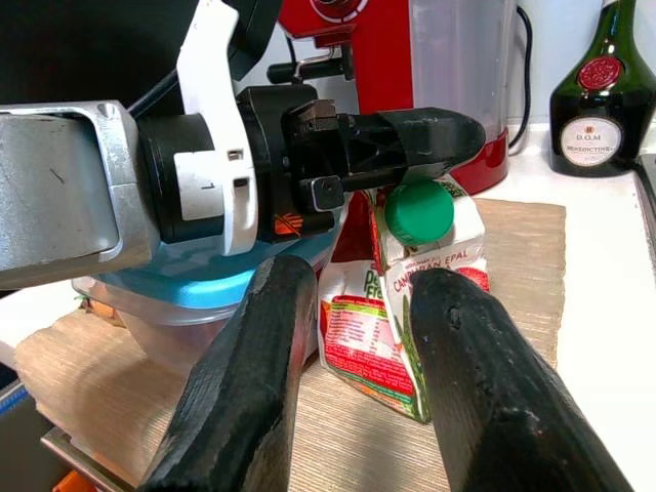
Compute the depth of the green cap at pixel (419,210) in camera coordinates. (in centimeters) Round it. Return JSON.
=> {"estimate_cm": 17}
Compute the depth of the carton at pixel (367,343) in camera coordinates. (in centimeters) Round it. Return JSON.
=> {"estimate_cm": 20}
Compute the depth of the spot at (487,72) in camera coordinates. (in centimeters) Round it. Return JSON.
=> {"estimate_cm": 43}
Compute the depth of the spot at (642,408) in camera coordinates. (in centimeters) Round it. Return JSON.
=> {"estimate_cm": 19}
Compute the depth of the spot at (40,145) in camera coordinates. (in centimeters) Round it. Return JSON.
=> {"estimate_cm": 12}
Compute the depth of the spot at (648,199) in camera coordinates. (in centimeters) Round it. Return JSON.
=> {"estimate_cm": 39}
